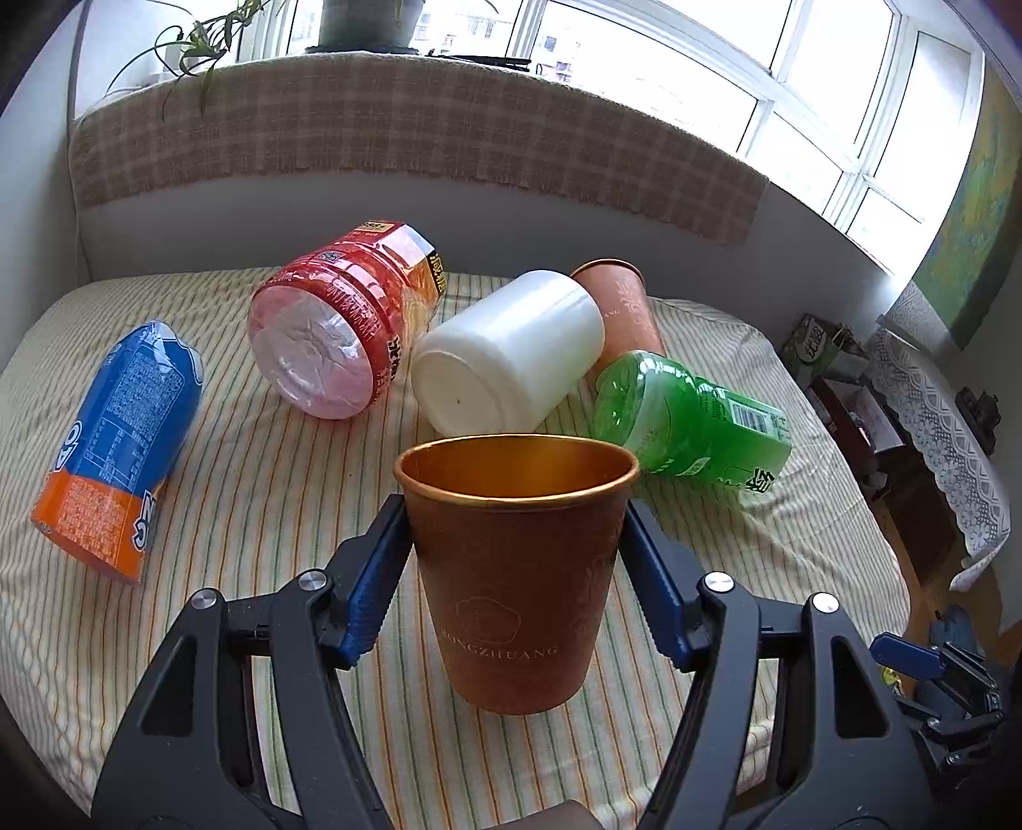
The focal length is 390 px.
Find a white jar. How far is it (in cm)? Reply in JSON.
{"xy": [508, 357], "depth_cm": 16.5}
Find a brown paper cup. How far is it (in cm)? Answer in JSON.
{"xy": [517, 574], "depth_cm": 8.3}
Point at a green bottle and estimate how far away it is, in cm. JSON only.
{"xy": [683, 422], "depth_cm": 18.5}
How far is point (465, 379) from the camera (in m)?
0.17
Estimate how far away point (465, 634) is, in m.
0.09
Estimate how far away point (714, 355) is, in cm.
33.3
